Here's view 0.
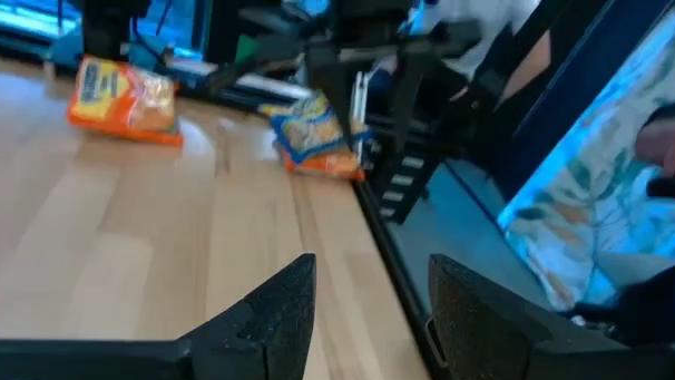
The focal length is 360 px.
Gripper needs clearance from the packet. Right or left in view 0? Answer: right
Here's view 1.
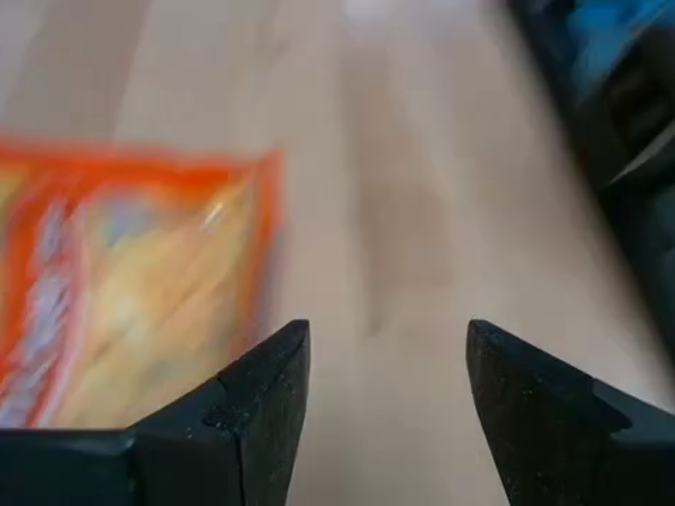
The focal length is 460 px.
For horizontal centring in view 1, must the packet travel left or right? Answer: right
